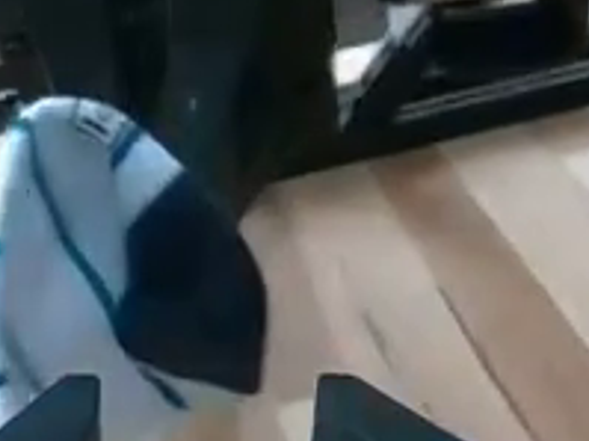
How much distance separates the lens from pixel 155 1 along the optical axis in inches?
8.12

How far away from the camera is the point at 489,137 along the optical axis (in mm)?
603

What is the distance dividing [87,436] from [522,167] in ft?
1.655

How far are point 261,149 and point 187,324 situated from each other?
5.3 centimetres

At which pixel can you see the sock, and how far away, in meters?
(63, 279), 0.154 meters

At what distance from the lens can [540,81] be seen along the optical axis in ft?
2.005

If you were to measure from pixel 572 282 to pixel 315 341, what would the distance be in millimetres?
121

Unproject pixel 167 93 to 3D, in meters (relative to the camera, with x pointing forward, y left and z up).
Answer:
(0.190, 0.026, 0.025)

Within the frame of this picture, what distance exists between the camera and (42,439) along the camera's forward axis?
0.082 metres

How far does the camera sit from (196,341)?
0.548 ft

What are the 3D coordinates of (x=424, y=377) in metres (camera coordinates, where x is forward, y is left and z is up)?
(0.425, -0.054, -0.068)

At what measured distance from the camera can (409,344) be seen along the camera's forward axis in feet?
1.467

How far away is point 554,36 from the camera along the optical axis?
22.0 centimetres

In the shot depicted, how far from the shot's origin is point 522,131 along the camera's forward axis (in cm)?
60.4

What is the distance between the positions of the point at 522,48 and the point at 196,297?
102 mm
